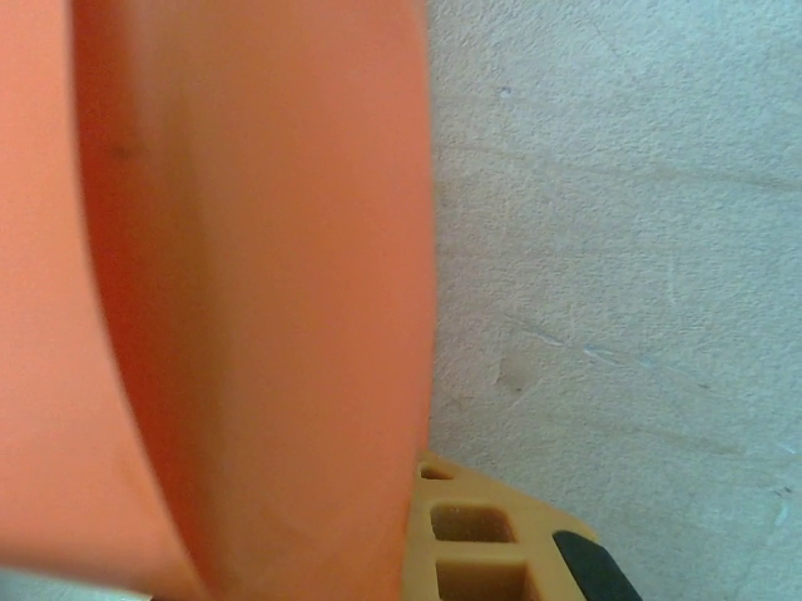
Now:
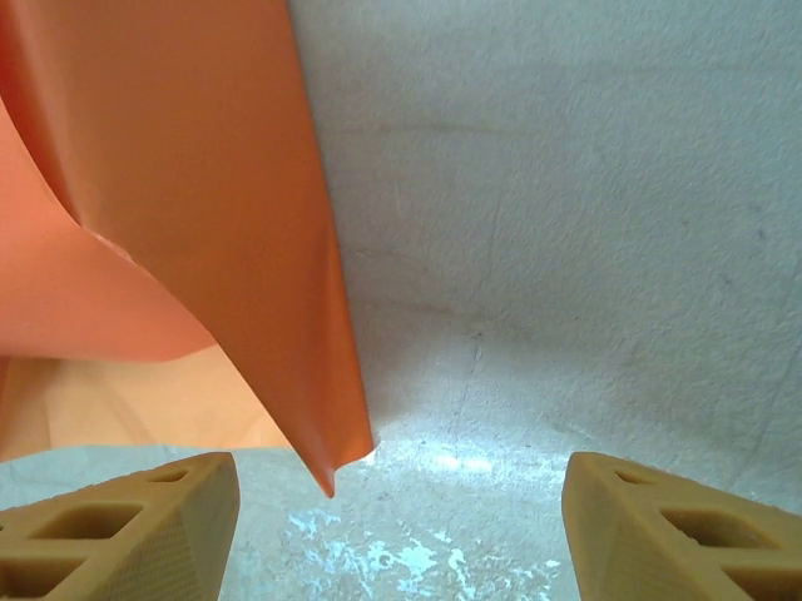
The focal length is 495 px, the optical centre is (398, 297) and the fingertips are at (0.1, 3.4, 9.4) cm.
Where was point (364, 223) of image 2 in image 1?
[604, 309]
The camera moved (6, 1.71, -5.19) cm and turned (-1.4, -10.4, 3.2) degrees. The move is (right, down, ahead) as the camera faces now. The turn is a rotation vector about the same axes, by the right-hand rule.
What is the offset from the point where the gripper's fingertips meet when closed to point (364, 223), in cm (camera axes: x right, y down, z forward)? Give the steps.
In image 1: (604, 309)
Lens distortion: small
Corrected for the turn = (604, 309) rotated by (1.4, 10.4, -3.2) degrees = (719, 282)
Shift in x = 719 − 364 = 355 px
Pixels from centre = 719 − 398 = 321 px
Depth = (focal length × move right − pixels from centre × move ahead) ÷ shift = (495 × 6 − 321 × (-5.19)) ÷ 355 = (2970 − (-1665.99)) ÷ 355 = 4635.99 ÷ 355 = 13.1 cm
Right of the camera = (x − centre x) × depth ÷ focal length = (364 − 398) × 13.1 ÷ 495 = -0.9 cm
Down from the camera = (y − centre y) × depth ÷ focal length = (223 − 297) × 13.1 ÷ 495 = -2.0 cm
From the fingertips = (right, down, depth) − fingertips = (-0.9, -2.0, 13.1) − (0.1, 3.4, 9.4) = (-1.0, -5.4, 3.7) cm
Between the fingers? no
